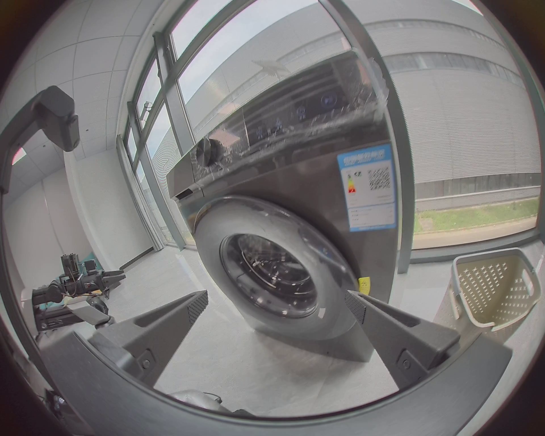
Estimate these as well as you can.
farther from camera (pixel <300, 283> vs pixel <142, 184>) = pixel <142, 184>
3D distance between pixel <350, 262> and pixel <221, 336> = 85.7cm
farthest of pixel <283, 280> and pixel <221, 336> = pixel <221, 336>
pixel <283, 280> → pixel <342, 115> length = 48.1cm
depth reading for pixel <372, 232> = 18.7cm
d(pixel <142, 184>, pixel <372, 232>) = 392.7cm
